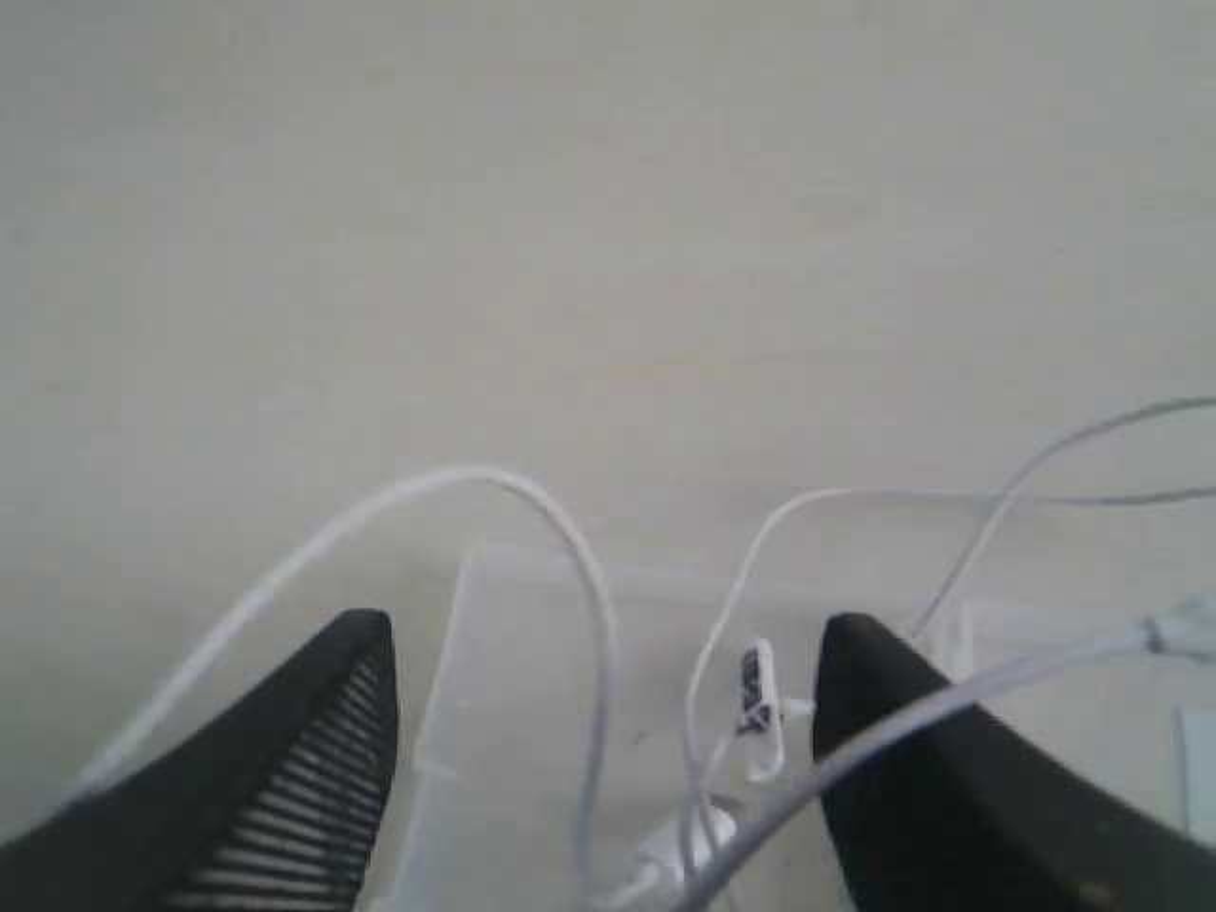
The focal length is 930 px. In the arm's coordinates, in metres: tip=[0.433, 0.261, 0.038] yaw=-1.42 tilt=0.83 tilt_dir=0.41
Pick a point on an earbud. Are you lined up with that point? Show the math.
Earbud: at (757, 707)
Spot straight below the gripper: (690, 734)
Offset right in the picture ~ 0.013 m
Offset up in the picture ~ 0.005 m
Picture right, in the arm's axes = (cos(yaw), sin(yaw)) = (cos(-1.42), sin(-1.42)) = (0.150, -0.989)
Picture up, in the arm's axes = (-sin(yaw), cos(yaw)) = (0.989, 0.150)
Move = offset right * picture right + offset up * picture up = 0.013 * (0.150, -0.989) + 0.005 * (0.989, 0.150) = (0.007, -0.012) m
Goal = tip + move = (0.433, 0.261) + (0.007, -0.012) = (0.440, 0.249) m
Length of the move = sqrt(0.007**2 + (-0.012)**2) = 0.014 m
Lined up (within 0.02 m)? 0.014 < 0.02, so yes
